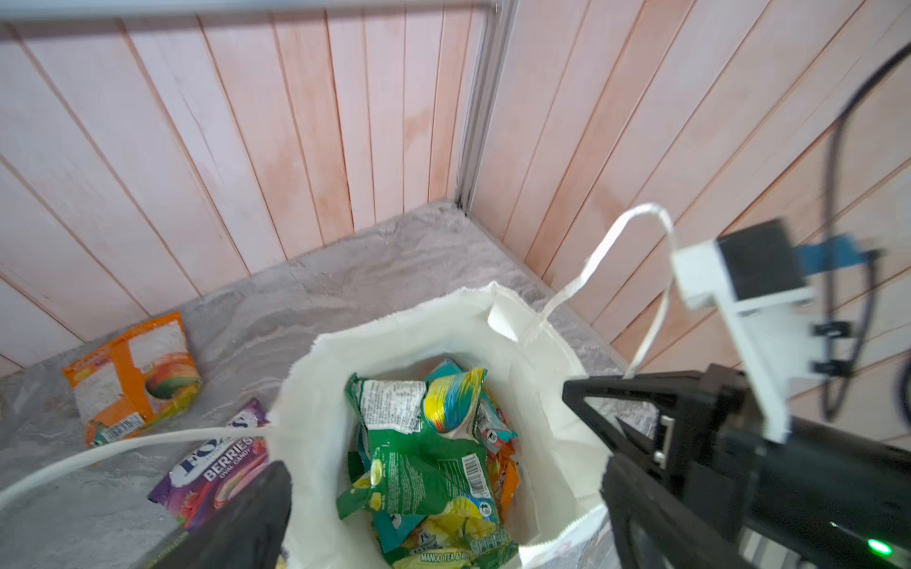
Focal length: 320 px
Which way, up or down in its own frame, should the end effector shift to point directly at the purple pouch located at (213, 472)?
down
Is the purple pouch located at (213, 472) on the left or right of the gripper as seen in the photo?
left
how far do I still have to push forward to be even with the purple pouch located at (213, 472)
around 0.168 m
